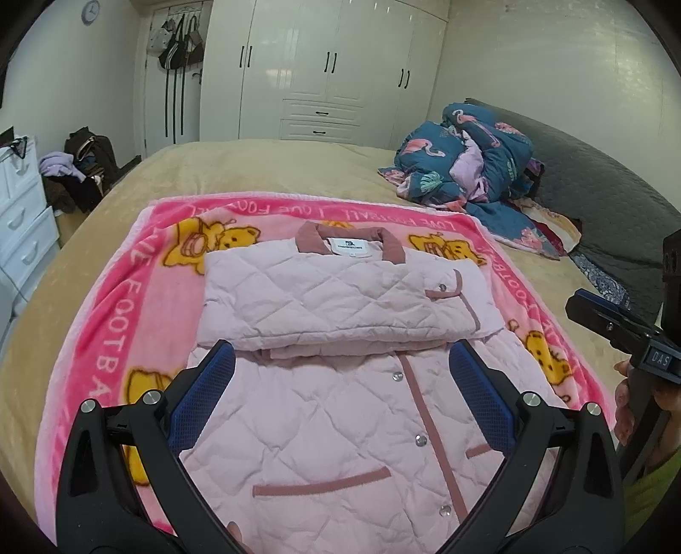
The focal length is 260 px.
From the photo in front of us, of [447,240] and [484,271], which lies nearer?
[484,271]

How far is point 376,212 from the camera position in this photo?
78.0 cm

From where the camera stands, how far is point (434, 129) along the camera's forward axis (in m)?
1.066

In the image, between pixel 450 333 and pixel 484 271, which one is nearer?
pixel 450 333

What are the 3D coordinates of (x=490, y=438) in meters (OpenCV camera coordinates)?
(0.050, 0.056, 0.064)

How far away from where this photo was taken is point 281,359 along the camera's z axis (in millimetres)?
324

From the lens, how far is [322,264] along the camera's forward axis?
0.417 m

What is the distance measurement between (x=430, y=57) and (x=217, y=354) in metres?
3.219

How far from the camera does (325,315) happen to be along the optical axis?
1.107 feet

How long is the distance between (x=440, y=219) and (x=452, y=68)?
2.394 m

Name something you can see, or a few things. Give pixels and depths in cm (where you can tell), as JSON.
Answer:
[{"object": "pink cartoon blanket", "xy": [106, 341]}, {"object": "tan bed", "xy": [255, 170], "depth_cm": 97.6}, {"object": "pale pink quilted jacket", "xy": [340, 409], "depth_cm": 28.0}, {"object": "grey headboard", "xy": [596, 170]}]

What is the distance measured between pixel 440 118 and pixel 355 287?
2.771 metres

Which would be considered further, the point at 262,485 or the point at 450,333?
the point at 450,333

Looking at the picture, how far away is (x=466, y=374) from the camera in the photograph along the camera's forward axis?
90 mm

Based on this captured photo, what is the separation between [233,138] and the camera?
2153 millimetres

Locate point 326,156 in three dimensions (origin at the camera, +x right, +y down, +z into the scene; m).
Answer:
(-0.074, -0.601, 1.284)

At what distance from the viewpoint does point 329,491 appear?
0.192 m

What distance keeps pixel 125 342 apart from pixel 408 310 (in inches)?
17.46
